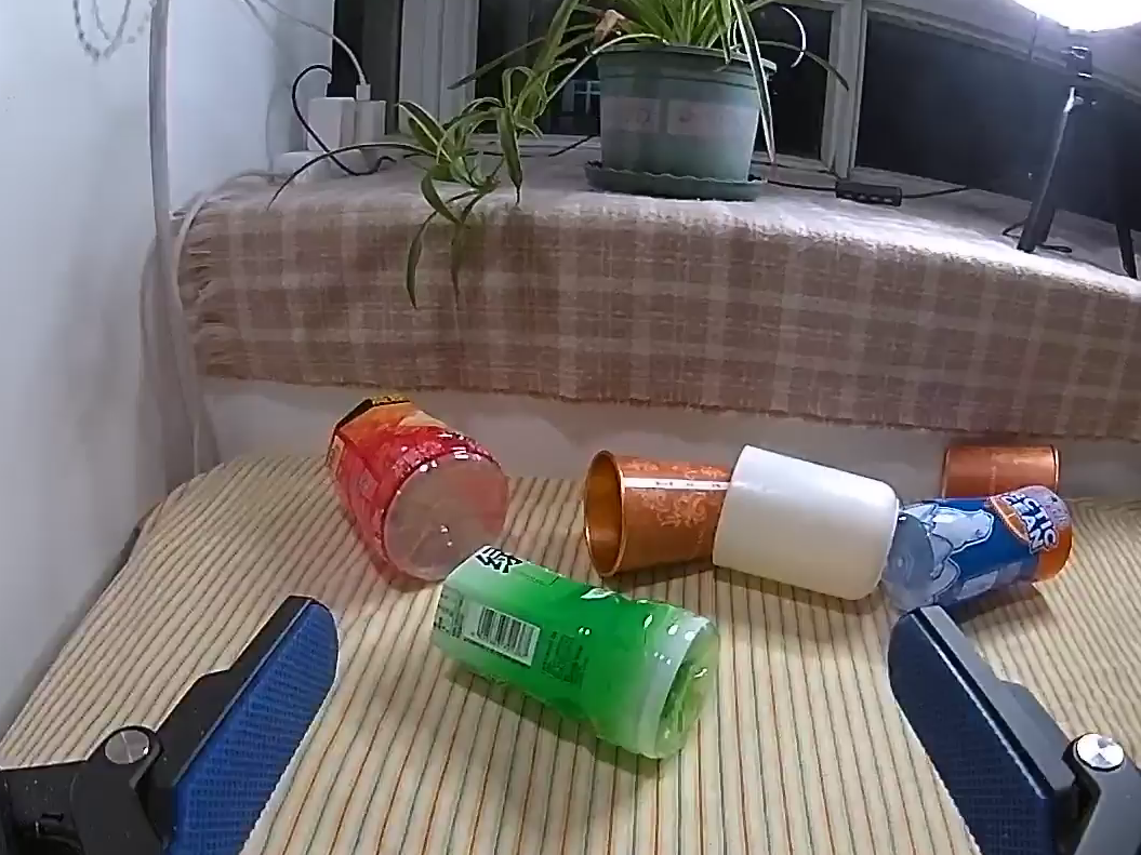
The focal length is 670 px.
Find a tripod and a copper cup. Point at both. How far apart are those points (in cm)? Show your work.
Tripod: at (1082, 54), depth ≈ 39.7 cm
Copper cup: at (649, 512), depth ≈ 35.1 cm
Difference in the image plane ≈ 52.8 cm
Depth difference = 39.7 - 35.1 = 4.6 cm
Distance = √(difference in the image plane² + depth difference²) = √(52.8² + 4.6²) = 53.0 cm
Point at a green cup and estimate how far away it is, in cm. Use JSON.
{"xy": [619, 664], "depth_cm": 24.5}
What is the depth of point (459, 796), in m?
0.24
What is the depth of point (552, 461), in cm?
47.2
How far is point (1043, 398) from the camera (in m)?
0.43
